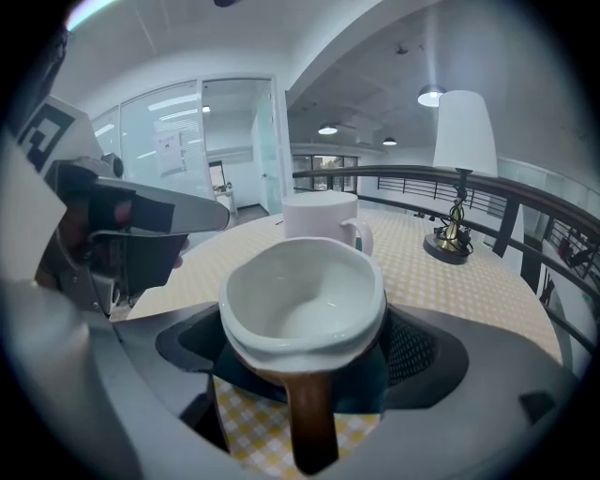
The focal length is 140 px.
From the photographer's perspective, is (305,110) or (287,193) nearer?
(287,193)

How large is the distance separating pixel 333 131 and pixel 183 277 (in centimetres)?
417.7

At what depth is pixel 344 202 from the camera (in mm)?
114

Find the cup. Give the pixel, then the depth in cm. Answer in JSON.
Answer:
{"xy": [302, 282], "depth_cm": 11.3}

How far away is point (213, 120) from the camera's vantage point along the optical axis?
107.80 inches

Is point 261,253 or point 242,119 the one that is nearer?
point 261,253

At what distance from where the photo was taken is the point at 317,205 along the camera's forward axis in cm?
11.2

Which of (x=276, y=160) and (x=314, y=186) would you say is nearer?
(x=276, y=160)

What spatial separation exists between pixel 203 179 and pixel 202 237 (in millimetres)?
714

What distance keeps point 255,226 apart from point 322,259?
0.48m

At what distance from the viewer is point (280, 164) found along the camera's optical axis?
166.1cm

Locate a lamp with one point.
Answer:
(459, 167)

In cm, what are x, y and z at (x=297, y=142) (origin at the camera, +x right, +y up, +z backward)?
(-12.7, 285.9, -378.5)

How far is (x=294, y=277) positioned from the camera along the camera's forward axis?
0.11m

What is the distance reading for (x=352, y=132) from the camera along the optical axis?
143.74 inches

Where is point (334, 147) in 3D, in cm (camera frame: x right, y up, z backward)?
(113.9, 314.2, -442.3)

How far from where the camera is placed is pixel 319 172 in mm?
1379

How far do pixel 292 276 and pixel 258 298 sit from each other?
3.2 centimetres

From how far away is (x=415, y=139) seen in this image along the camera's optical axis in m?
3.41
